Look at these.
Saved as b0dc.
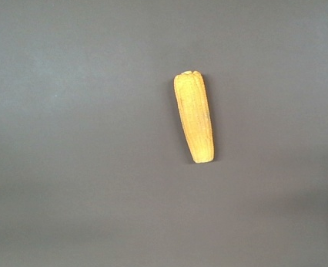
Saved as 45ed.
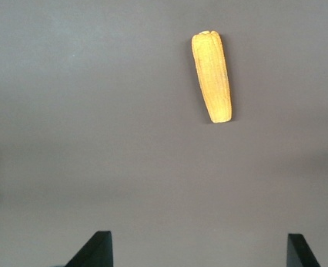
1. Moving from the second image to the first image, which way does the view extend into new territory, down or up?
up
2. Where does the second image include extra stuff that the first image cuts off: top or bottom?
bottom
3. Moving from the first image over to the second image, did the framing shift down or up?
down
